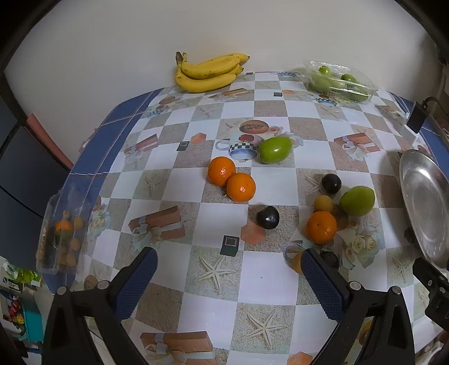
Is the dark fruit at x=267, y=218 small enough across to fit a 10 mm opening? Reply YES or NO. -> NO
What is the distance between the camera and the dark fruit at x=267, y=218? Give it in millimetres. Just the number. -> 186
